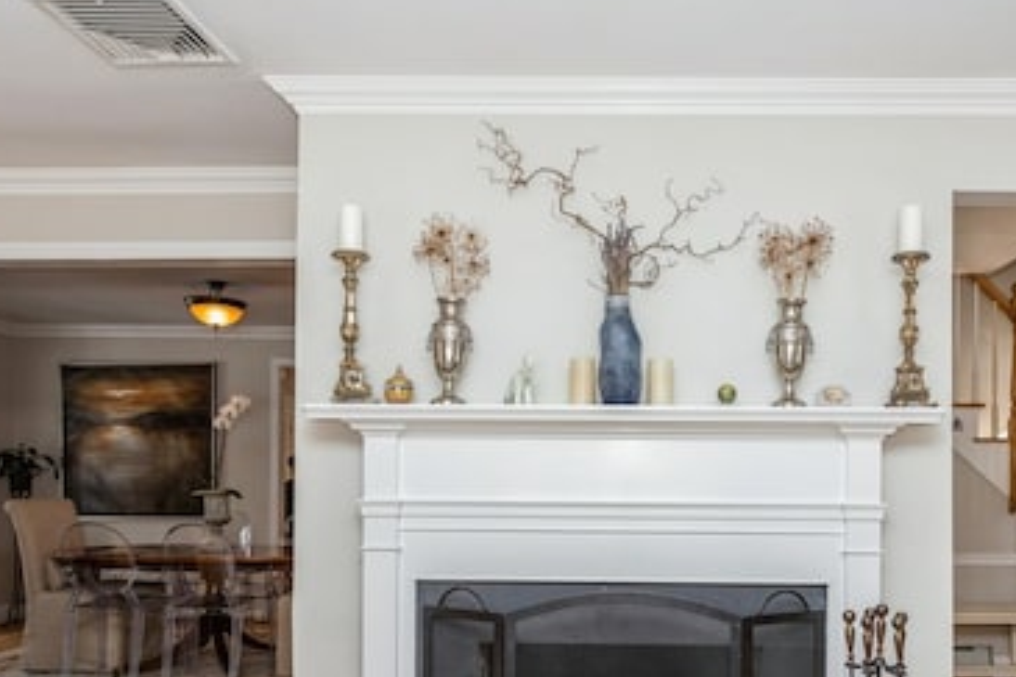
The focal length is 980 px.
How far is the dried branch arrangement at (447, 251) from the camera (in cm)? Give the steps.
Opposite edges: (449, 215), (449, 298)
Actual span ≈ 26.2 cm
Span in the image = 298 − 215 = 83 px
Depth = focal length × actual span / span in the image = 980 × 26.2 / 83 = 309.3 cm
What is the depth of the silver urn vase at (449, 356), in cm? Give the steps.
Opposite edges: (449, 295), (449, 404)
Actual span ≈ 33.9 cm
Span in the image = 404 − 295 = 109 px
Depth = focal length × actual span / span in the image = 980 × 33.9 / 109 = 304.8 cm
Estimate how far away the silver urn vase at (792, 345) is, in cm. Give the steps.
Opposite edges: (789, 298), (789, 405)
Actual span ≈ 33.3 cm
Span in the image = 405 − 298 = 107 px
Depth = focal length × actual span / span in the image = 980 × 33.3 / 107 = 305.0 cm
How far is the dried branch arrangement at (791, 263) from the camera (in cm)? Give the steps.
Opposite edges: (805, 220), (805, 298)
Actual span ≈ 24.9 cm
Span in the image = 298 − 220 = 78 px
Depth = focal length × actual span / span in the image = 980 × 24.9 / 78 = 312.8 cm
